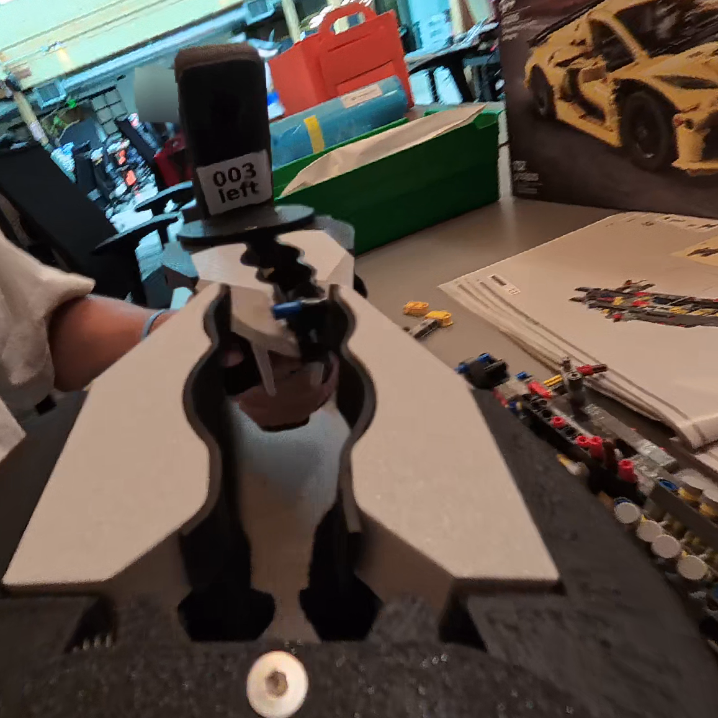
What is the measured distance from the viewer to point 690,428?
25.9 cm

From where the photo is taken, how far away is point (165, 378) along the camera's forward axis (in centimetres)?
9.2

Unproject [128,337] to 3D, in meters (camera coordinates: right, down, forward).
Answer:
(-0.188, -0.019, 0.379)

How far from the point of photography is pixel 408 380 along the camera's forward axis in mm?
100

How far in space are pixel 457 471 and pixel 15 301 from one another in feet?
1.38

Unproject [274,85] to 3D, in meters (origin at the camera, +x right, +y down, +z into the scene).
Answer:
(-0.293, -0.925, 1.625)

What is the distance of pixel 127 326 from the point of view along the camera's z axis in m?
0.38

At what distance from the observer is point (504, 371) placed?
333mm

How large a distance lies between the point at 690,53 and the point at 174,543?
19.71 inches

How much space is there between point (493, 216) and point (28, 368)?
0.51 m

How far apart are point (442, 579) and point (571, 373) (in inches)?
9.82

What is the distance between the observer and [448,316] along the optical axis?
42.3 cm

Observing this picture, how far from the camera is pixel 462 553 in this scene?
6.9 cm

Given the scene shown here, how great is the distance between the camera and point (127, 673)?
0.05m

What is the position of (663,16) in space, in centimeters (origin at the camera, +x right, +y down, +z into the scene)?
(22.5, -26.1, 40.8)

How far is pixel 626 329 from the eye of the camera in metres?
0.35
